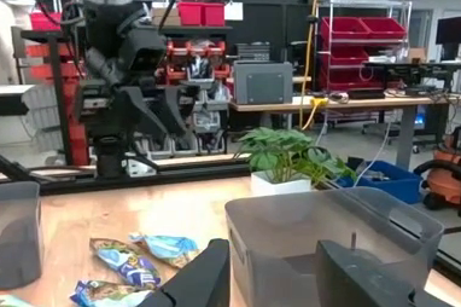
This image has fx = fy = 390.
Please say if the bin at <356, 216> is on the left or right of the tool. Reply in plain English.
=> Right, as far as I can tell.
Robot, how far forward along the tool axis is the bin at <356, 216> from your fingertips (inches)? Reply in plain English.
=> Still 13.7 inches.
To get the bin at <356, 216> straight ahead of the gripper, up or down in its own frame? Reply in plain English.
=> Move down.
